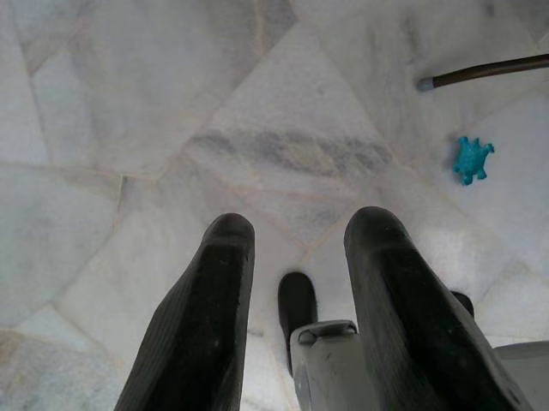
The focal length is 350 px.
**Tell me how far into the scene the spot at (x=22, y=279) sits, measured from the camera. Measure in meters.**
Approximately 0.654 m.

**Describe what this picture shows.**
Two black gripper fingers are held above a pale marble floor, with a small turquoise turtle-shaped object and the end of a thin brown rod to the right, and dark shoe-like shapes near the bottom.

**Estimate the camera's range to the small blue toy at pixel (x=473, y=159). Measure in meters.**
Approximately 0.656 m.

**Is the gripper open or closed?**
The gripper is open.

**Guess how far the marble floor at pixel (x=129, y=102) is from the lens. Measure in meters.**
Approximately 0.677 m.

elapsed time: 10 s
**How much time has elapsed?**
10 seconds

